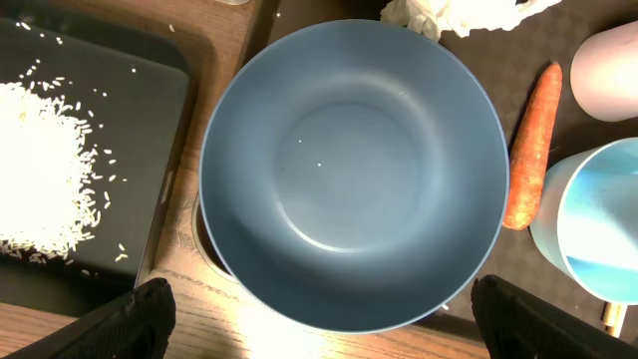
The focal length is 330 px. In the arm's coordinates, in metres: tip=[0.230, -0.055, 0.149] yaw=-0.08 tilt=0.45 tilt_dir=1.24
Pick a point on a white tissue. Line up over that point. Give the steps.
White tissue: at (431, 16)
Going straight down, the gripper lands at: (296, 219)
Error right in the image: about 0.096 m
Error up in the image: about 0.151 m
Image right, in the arm's axes = (cos(yaw), sin(yaw)) = (cos(-0.08), sin(-0.08)) = (0.997, -0.080)
Image up, in the arm's axes = (-sin(yaw), cos(yaw)) = (0.080, 0.997)
Move = error right * image right + error up * image up = 0.096 * (0.997, -0.080) + 0.151 * (0.080, 0.997) = (0.108, 0.143) m
Target = tip + move = (0.230, -0.055) + (0.108, 0.143) = (0.338, 0.088) m
Distance to move = sqrt(0.108^2 + 0.143^2) = 0.179 m
Lined up before moving (within 0.02 m)? 0.179 >= 0.02, so no
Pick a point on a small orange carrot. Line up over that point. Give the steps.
Small orange carrot: at (530, 151)
Going straight down, the gripper lands at: (296, 219)
Error right in the image: about 0.175 m
Error up in the image: about 0.053 m
Image right, in the arm's axes = (cos(yaw), sin(yaw)) = (cos(-0.08), sin(-0.08)) = (0.997, -0.080)
Image up, in the arm's axes = (-sin(yaw), cos(yaw)) = (0.080, 0.997)
Move = error right * image right + error up * image up = 0.175 * (0.997, -0.080) + 0.053 * (0.080, 0.997) = (0.179, 0.039) m
Target = tip + move = (0.230, -0.055) + (0.179, 0.039) = (0.409, -0.016) m
Distance to move = sqrt(0.179^2 + 0.039^2) = 0.183 m
Lined up before moving (within 0.02 m)? 0.183 >= 0.02, so no
